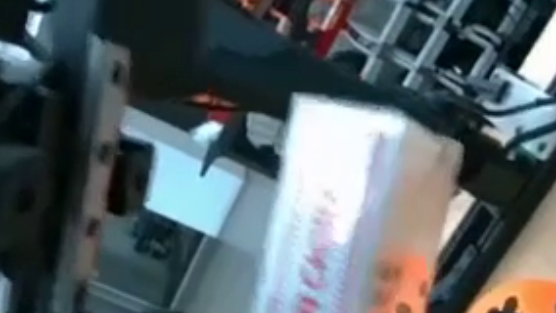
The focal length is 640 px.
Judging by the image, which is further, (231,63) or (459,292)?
(459,292)

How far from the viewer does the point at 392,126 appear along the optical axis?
96mm

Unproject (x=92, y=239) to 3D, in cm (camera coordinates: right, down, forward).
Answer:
(-4.7, 2.1, 15.9)

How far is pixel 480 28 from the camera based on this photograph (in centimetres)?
210.9

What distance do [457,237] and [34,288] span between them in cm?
53.1

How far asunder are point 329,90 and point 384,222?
0.05 m

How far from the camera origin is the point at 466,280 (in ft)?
1.91

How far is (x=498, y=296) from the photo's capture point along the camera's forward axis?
0.42 metres

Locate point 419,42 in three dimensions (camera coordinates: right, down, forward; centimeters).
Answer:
(46.9, -37.3, 214.0)

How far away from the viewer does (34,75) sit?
0.488 ft

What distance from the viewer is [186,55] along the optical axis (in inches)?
5.86

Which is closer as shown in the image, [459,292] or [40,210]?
[40,210]

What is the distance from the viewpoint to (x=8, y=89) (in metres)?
0.14

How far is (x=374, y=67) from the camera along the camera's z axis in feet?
7.04

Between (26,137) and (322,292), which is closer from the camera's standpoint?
(322,292)

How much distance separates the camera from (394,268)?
4.05 inches

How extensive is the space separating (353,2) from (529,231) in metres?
1.69

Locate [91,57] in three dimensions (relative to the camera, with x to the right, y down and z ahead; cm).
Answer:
(-4.3, -2.2, 14.7)

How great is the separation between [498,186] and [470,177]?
2.6 centimetres

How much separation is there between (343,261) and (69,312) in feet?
0.30

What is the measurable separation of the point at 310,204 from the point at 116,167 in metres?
0.09

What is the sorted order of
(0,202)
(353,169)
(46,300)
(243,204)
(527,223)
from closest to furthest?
(353,169) < (0,202) < (46,300) < (527,223) < (243,204)

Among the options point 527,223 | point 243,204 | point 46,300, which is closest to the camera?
point 46,300
